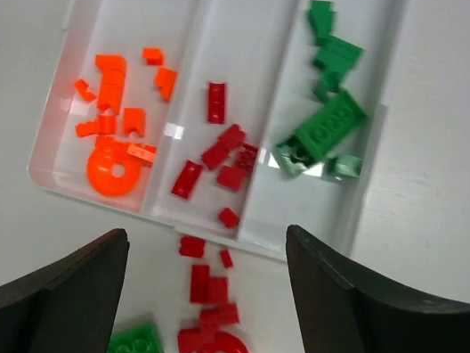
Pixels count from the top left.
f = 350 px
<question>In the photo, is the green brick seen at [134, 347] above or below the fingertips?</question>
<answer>below</answer>
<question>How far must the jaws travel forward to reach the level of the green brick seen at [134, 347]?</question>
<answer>0.3in</answer>
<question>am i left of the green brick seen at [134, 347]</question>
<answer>no</answer>
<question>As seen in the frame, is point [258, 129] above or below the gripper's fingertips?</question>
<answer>above</answer>
